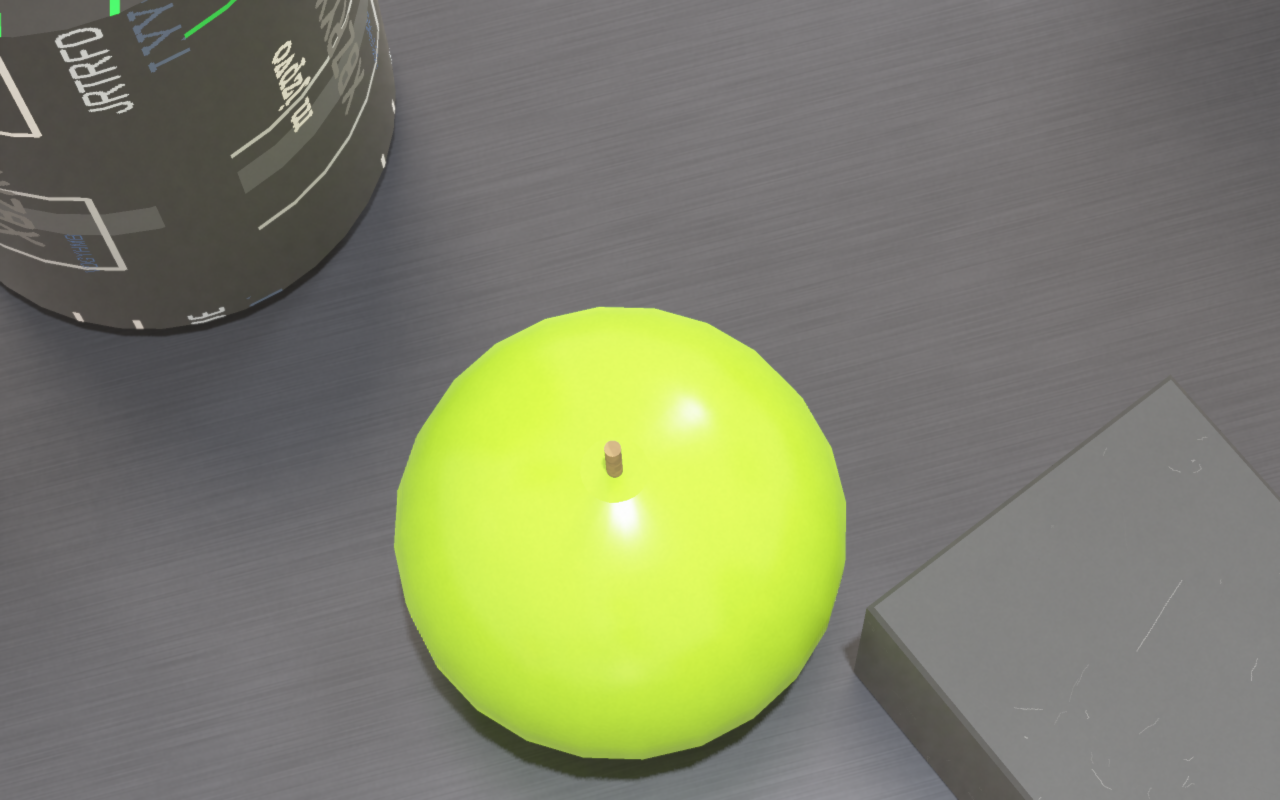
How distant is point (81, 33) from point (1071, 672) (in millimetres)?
174

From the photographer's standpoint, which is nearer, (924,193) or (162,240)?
(162,240)

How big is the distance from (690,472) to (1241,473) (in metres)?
0.09

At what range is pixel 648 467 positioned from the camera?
426 millimetres

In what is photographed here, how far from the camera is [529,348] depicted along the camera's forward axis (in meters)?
0.44

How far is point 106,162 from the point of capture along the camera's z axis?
0.43 metres

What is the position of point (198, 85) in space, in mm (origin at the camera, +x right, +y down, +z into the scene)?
(-64, -46, 422)

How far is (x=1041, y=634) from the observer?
440 millimetres

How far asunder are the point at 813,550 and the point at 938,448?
64 millimetres

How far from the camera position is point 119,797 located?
0.48 metres

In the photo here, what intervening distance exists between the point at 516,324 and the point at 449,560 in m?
0.08

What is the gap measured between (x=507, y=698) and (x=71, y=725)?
0.288 ft

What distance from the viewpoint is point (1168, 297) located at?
0.50 m

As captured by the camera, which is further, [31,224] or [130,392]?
[130,392]

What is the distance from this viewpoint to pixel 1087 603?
1.449 ft

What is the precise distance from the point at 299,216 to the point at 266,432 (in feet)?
0.13

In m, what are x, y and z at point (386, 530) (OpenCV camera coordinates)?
(-0.043, 0.022, 0.493)

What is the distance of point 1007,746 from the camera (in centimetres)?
43.5

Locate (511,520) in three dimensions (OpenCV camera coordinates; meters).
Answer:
(-0.019, 0.018, 0.427)

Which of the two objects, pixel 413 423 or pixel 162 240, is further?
pixel 413 423

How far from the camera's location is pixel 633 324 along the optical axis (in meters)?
0.45
